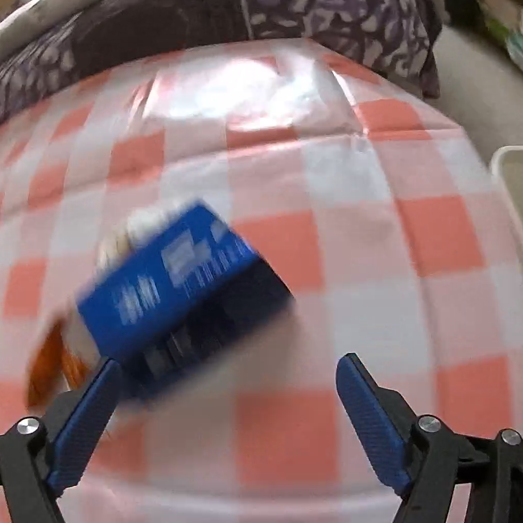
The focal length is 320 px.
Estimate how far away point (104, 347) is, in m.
0.17
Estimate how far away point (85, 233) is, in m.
0.25
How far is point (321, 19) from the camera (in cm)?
30.9
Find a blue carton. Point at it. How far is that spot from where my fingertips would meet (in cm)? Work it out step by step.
Where the fingertips would meet: at (228, 360), depth ≈ 13.1 cm
Blue carton: at (196, 288), depth ≈ 16.4 cm
Forward = object depth - fingertip depth = 16.4 - 13.1 = 3.3 cm
Right of the fingertips ≈ -1.6 cm
Down from the fingertips ≈ -2.9 cm
Distance = sqrt(forward^2 + right^2 + down^2) = sqrt(3.3^2 + (-1.6)^2 + (-2.9)^2) = 4.7 cm
